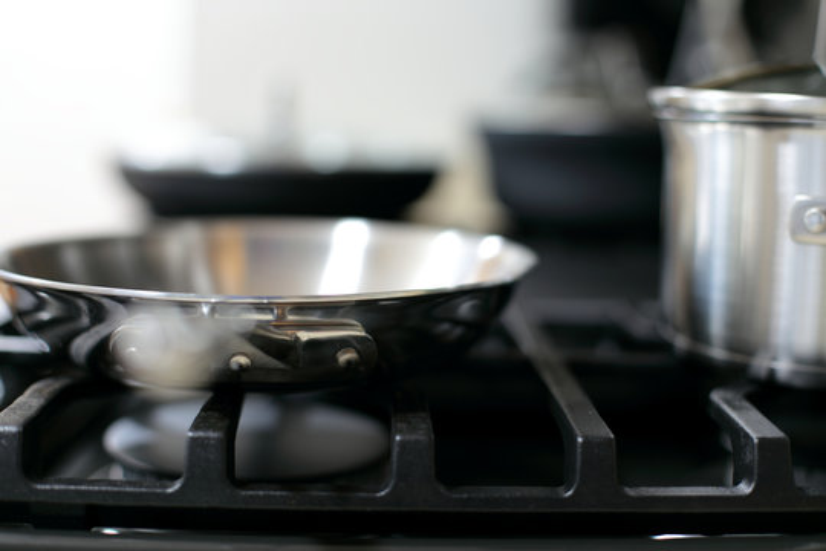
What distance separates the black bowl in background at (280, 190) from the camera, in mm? Roughly 1117 mm.
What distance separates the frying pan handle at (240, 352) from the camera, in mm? Roughly 500 mm.
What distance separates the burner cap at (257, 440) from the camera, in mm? Roughly 573 mm.
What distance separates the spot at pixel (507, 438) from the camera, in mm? Roughly 610 mm.
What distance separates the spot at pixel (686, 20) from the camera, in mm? Roughly 1570 mm.
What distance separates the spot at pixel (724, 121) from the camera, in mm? Roughly 575 mm.
